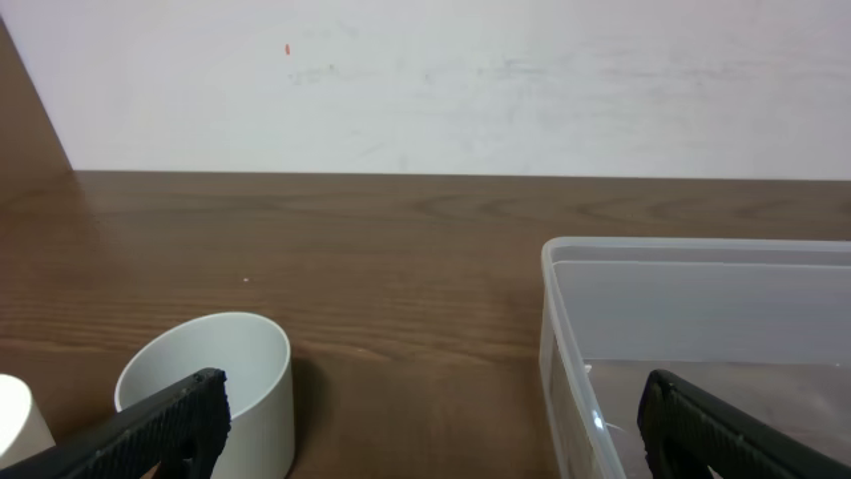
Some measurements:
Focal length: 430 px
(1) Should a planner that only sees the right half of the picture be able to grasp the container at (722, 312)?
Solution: Yes
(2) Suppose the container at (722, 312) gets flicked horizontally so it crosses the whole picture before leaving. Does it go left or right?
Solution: Left
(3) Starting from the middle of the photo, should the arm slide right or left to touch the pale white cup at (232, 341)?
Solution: Left
